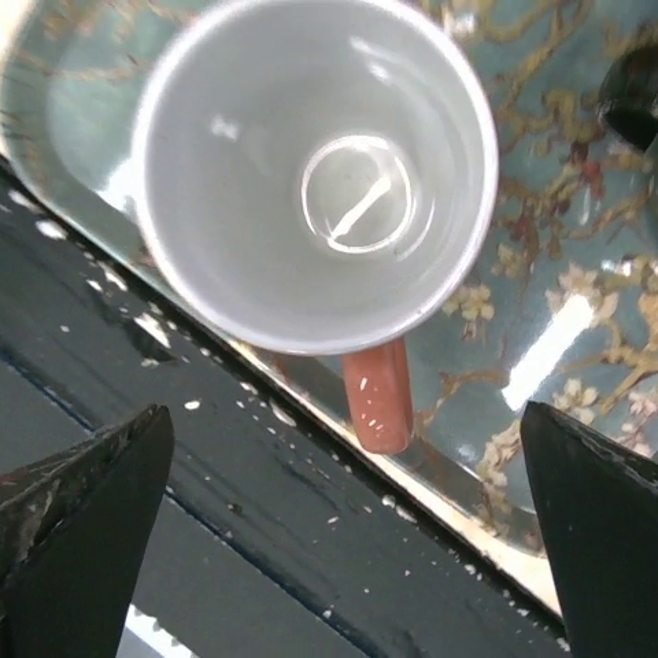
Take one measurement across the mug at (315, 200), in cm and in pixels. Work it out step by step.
Actual span ≈ 8.1 cm
Endpoints: (134, 134), (474, 259)
Apparent span = sqrt((474 - 134)^2 + (259 - 134)^2) = 362 px
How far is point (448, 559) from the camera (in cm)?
25.3
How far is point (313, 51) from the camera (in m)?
0.145
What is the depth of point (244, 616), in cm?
26.1
